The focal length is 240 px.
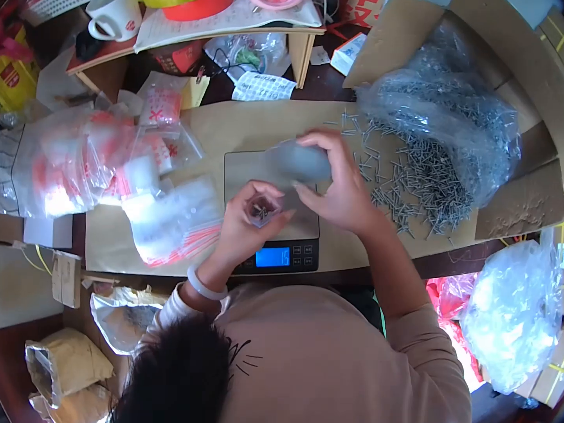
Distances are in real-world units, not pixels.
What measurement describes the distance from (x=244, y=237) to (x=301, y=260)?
0.533 feet

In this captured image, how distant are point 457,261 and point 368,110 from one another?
42.1cm

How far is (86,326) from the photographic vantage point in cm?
73.7

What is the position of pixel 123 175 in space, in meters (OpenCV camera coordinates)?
(-0.301, -0.068, 0.385)

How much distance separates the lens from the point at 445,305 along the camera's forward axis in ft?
2.095

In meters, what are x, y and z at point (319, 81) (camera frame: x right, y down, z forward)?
(0.096, -0.300, 0.500)

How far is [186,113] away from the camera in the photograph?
1.520ft

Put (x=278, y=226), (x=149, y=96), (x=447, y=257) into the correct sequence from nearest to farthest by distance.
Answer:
(x=278, y=226) → (x=149, y=96) → (x=447, y=257)

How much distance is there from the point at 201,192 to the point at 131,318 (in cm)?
50.1

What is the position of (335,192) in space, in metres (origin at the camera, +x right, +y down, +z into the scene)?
(0.060, -0.021, 0.265)

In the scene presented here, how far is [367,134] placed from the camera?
0.484 m

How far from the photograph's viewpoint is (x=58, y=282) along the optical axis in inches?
18.81

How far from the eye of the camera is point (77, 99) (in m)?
0.389

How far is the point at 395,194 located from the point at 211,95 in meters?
0.453

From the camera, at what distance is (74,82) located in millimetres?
345

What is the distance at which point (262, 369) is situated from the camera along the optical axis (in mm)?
197

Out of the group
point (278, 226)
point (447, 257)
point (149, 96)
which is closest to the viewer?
point (278, 226)

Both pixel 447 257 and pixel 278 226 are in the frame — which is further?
pixel 447 257

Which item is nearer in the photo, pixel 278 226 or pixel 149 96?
pixel 278 226

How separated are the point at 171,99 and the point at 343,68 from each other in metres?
0.398

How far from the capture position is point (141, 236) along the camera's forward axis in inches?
15.80

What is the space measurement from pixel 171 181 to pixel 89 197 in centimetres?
17.2
